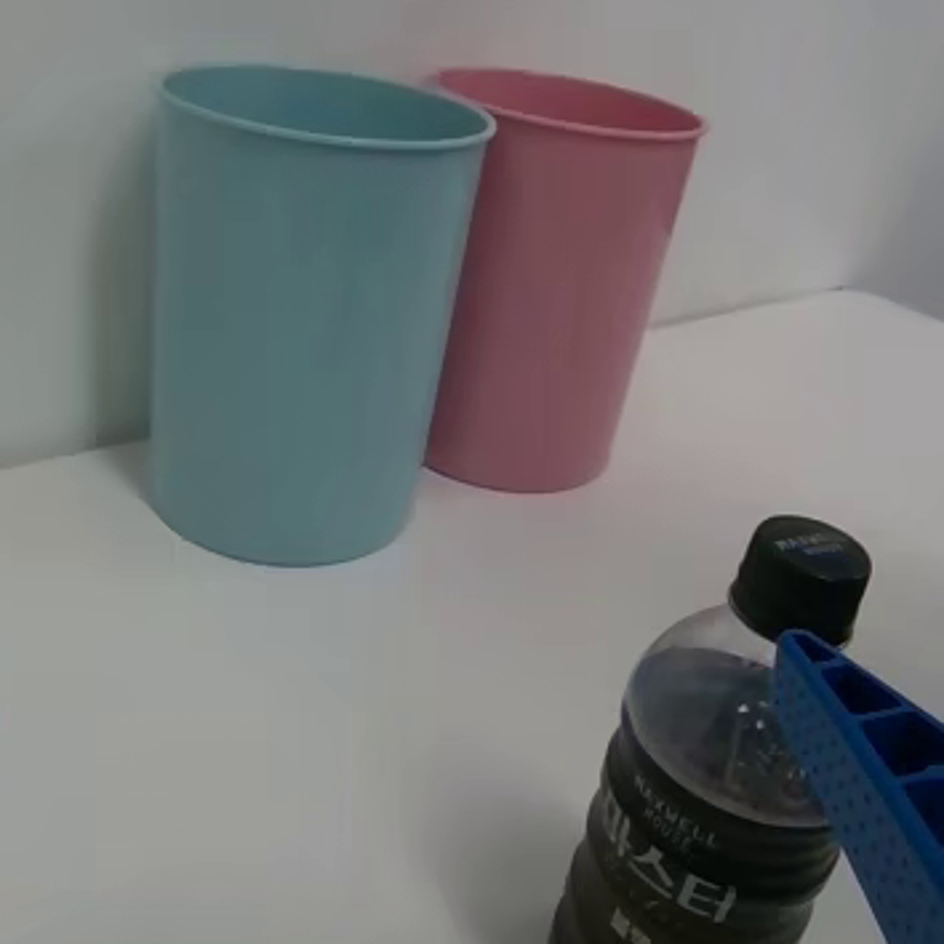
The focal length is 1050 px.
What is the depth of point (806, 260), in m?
1.001
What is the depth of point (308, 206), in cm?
44.9
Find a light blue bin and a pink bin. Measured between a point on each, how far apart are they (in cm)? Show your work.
Light blue bin: at (308, 310), depth ≈ 47.2 cm
Pink bin: at (558, 278), depth ≈ 56.9 cm
Offset in the image plane ≈ 13.0 cm
Depth offset = 56.9 - 47.2 = 9.7 cm
Distance = √(offset in the image plane² + depth offset²) = √(13.0² + 9.7²) = 16.2 cm
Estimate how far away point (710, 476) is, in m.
0.686
